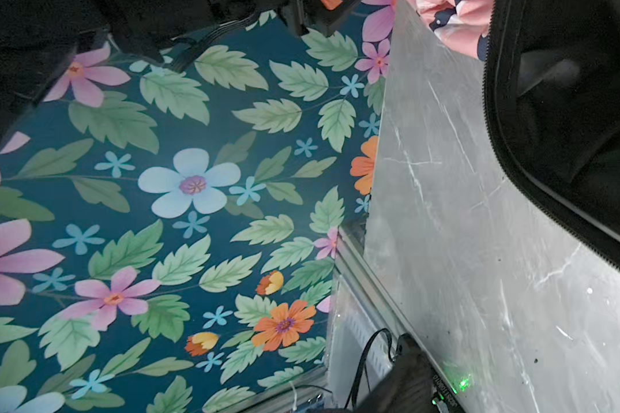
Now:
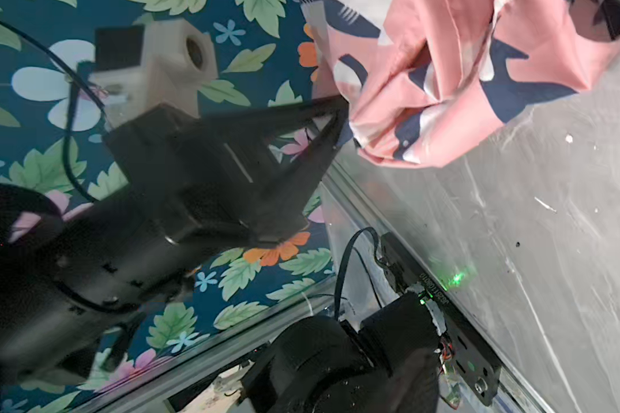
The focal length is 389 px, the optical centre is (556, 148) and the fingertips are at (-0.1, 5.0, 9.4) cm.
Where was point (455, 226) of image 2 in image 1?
[479, 337]
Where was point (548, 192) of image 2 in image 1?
[568, 324]
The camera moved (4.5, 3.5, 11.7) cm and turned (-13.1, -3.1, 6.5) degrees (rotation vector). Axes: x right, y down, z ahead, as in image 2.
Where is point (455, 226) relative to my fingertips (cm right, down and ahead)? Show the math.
In image 1: (479, 337)
Lens distortion: small
With the camera's turn undone = (479, 337) rotated by (13.1, 3.1, -6.5) degrees = (521, 241)
Shift in x = 521 - 455 = 66 px
Pixels from centre = 521 - 556 = -35 px
Depth = (focal length × move right - pixels from centre × move ahead) / shift = (389 × 4.5 - (-35) × 11.7) / 66 = (1750.5 - (-409.5)) / 66 = 2160 / 66 = 32.7 cm
Right of the camera ≈ -8.6 cm
Down from the camera ≈ 6.2 cm
Offset = (right, down, depth) - fingertips = (-8.6, 6.2, 32.7) - (-0.1, 5.0, 9.4) = (-8.5, 1.2, 23.3) cm
Between the fingers? no
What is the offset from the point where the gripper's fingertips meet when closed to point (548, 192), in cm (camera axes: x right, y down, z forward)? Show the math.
In image 1: (568, 324)
Lens distortion: small
With the camera's turn undone = (568, 324) rotated by (13.1, 3.1, -6.5) degrees = (601, 223)
Shift in x = 601 - 548 = 53 px
Pixels from centre = 601 - 556 = 45 px
Depth = (focal length × move right - pixels from centre × move ahead) / shift = (389 × 4.5 - 45 × 11.7) / 53 = (1750.5 - 526.5) / 53 = 1224 / 53 = 23.1 cm
Right of the camera ≈ -0.5 cm
Down from the camera ≈ 2.4 cm
Offset = (right, down, depth) - fingertips = (-0.5, 2.4, 23.1) - (-0.1, 5.0, 9.4) = (-0.4, -2.6, 13.7) cm
Between the fingers? no
